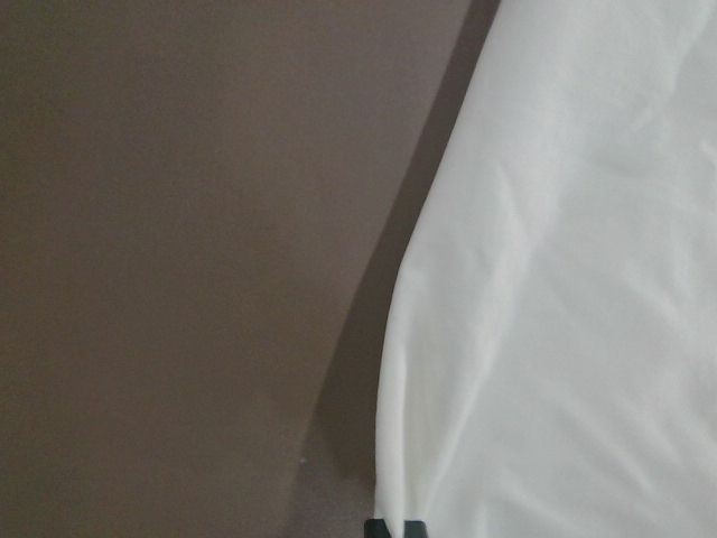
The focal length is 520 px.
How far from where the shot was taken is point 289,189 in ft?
0.566

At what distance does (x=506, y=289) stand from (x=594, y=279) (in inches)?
1.30

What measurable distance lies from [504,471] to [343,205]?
0.341 ft

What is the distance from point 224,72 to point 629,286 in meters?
0.157

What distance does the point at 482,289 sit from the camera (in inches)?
6.92

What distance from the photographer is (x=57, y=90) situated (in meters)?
0.165

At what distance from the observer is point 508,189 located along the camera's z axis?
180mm

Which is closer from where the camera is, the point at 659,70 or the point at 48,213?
the point at 48,213

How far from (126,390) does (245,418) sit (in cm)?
3.9

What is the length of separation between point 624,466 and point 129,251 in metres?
0.183

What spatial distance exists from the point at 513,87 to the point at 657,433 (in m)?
0.131

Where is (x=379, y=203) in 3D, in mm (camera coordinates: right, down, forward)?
(7, -23, 176)

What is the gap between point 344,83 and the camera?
0.571 ft

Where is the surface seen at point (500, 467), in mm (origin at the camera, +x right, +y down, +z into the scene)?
(47, 65, 174)

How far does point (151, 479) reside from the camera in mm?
168

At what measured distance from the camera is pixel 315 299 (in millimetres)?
174

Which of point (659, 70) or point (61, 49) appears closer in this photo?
point (61, 49)

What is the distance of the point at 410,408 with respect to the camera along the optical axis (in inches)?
6.57

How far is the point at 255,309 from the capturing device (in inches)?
6.75

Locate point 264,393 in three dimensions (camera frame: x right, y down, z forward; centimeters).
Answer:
(-3.1, 4.0, 17.2)
